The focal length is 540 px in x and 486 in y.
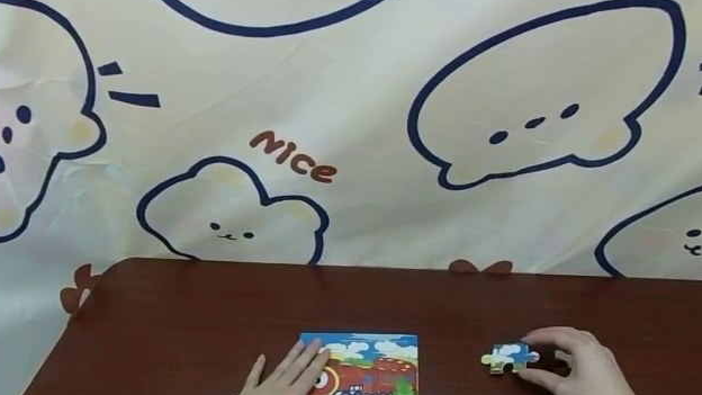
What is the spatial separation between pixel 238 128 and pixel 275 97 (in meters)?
0.063

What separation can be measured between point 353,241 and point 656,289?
0.406 m

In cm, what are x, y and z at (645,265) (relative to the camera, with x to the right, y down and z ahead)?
(38.5, 9.9, 70.3)

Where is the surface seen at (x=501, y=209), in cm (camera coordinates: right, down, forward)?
(19.0, 1.8, 68.5)

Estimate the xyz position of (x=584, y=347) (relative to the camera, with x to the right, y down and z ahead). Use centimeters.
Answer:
(23.5, 16.8, 53.2)

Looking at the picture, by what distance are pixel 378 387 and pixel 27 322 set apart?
16.40 inches

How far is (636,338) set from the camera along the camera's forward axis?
0.639m

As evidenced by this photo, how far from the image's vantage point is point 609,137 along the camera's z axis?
0.608 m

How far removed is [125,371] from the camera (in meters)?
0.627

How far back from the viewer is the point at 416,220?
0.689m

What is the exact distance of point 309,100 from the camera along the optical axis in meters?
0.566

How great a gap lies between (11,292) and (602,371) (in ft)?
2.058

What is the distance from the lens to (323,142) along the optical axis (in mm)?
596

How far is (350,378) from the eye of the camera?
0.606 m

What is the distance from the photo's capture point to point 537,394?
586 millimetres

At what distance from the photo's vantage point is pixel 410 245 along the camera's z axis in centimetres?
72.9
